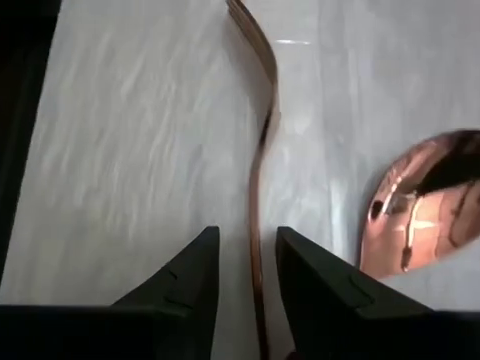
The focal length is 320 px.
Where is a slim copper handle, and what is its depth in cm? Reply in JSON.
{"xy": [255, 204], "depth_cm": 11.0}
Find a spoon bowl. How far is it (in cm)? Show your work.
Location: (438, 200)
Opposite edges: (402, 155), (460, 247)
Apparent span = √((460 − 402)² + (247 − 155)²) = 109 px
True span ≈ 3.4 cm
Depth = focal length × true span / apparent span = 320 × 3.4 / 109 = 10.0 cm
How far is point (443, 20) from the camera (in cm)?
12.7
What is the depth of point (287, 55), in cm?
12.5
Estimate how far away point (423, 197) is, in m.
0.10
